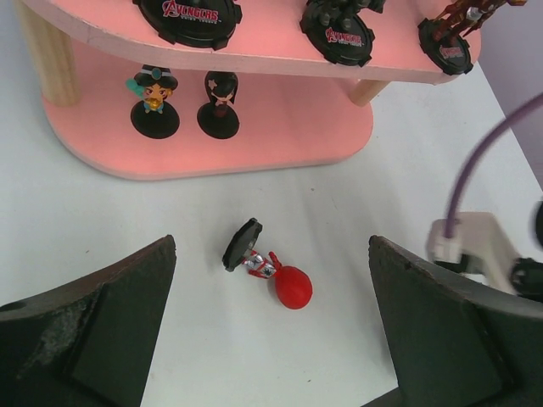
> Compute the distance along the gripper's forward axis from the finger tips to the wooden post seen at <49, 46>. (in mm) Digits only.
161
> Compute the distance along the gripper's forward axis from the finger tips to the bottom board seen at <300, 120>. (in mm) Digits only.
263
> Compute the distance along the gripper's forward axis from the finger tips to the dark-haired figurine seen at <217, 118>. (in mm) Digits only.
221
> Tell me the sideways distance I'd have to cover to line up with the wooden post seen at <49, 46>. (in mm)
161 to the left
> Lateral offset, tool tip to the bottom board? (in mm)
36 to the right
